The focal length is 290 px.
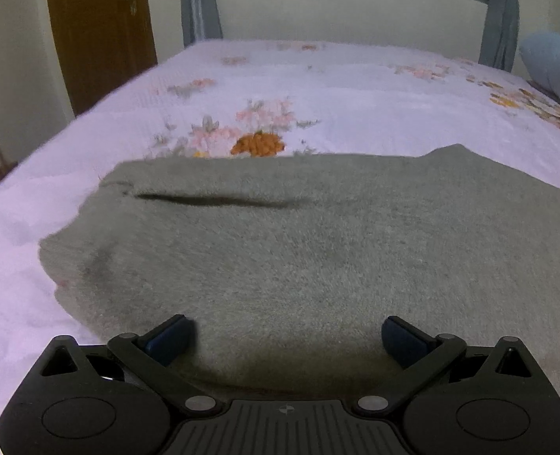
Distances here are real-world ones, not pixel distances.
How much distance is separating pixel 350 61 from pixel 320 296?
65.8 centimetres

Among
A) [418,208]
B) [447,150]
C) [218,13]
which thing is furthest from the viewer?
[218,13]

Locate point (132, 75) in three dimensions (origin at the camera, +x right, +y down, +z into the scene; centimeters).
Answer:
(-91.8, -96.5, 150.6)

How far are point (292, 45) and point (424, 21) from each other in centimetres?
97.0

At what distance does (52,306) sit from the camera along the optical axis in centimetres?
15.5

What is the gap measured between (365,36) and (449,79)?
1.01 metres

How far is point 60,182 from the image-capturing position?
0.924ft

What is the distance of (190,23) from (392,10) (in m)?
1.05

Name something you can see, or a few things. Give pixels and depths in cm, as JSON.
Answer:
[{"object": "grey pants", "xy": [307, 259], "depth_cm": 16.2}, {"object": "bed", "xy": [365, 90], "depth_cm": 42.9}, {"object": "brown wooden door", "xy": [102, 34], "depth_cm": 129.9}]

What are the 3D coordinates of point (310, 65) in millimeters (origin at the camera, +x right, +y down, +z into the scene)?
(64, -356, 577)

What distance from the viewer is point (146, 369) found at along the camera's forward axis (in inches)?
2.81

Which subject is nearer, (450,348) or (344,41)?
(450,348)

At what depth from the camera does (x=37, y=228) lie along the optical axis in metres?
0.22

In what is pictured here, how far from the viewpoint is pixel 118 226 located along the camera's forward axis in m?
0.17

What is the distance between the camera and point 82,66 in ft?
4.71

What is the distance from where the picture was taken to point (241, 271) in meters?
0.16

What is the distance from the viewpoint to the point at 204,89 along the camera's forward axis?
475 millimetres

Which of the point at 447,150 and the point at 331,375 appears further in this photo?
the point at 447,150
